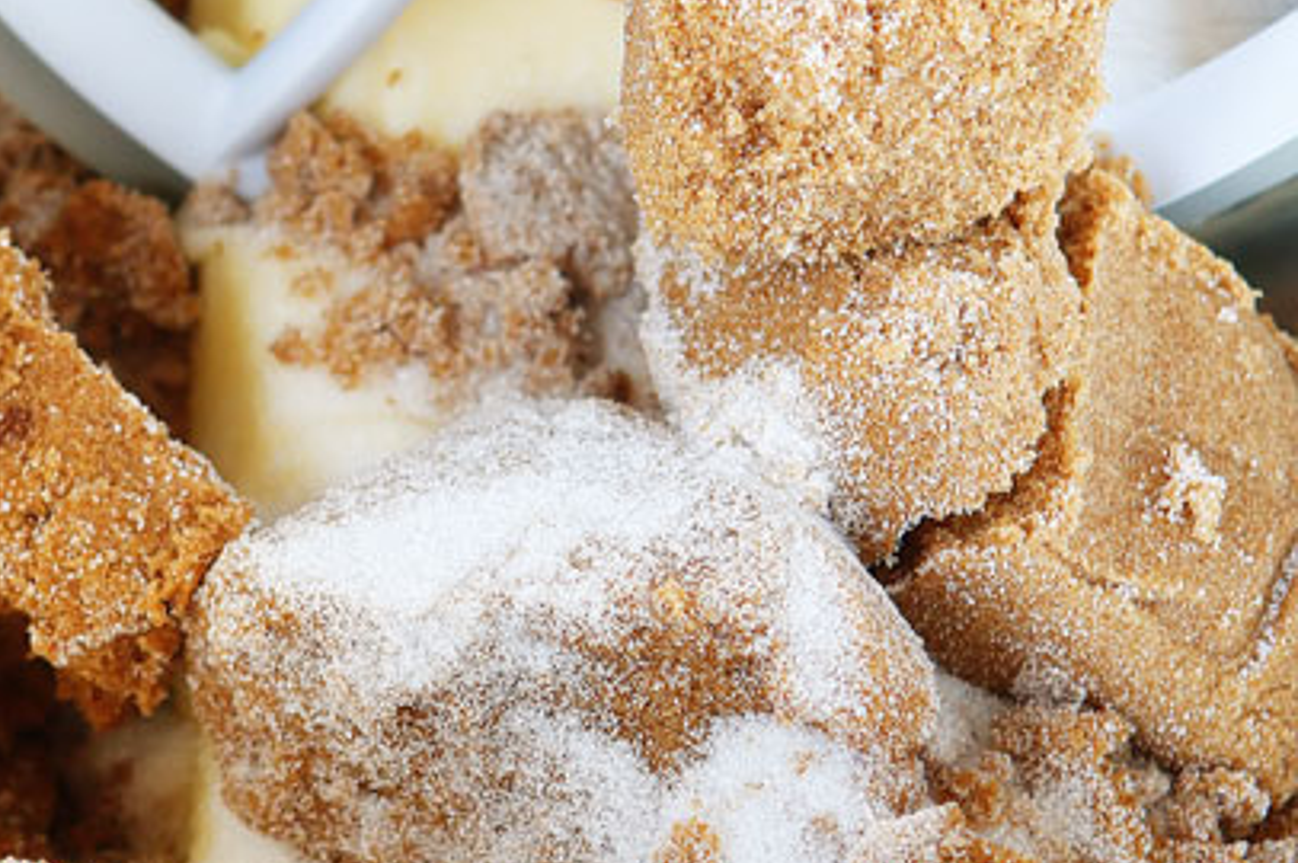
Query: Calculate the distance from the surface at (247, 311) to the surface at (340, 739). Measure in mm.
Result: 51 mm
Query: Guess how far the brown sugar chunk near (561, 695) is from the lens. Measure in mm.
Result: 251 mm
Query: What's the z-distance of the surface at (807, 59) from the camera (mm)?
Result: 241 mm
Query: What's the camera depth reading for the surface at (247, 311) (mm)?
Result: 288 mm
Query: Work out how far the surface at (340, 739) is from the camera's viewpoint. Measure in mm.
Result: 253 mm
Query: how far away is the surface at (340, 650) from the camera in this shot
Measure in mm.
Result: 249 mm
